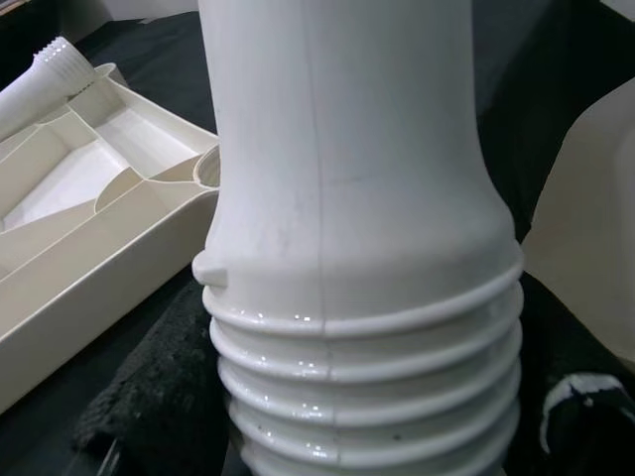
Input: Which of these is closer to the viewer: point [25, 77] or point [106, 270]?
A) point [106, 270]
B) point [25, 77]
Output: A) point [106, 270]
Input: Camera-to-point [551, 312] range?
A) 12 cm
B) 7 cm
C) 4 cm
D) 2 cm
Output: B) 7 cm
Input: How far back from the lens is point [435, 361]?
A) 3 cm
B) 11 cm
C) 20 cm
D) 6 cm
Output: D) 6 cm
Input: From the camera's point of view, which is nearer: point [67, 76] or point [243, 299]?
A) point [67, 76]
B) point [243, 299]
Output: B) point [243, 299]
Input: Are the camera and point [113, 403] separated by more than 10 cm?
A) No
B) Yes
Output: A) No
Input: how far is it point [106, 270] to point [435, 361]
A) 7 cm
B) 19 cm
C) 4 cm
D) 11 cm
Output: B) 19 cm
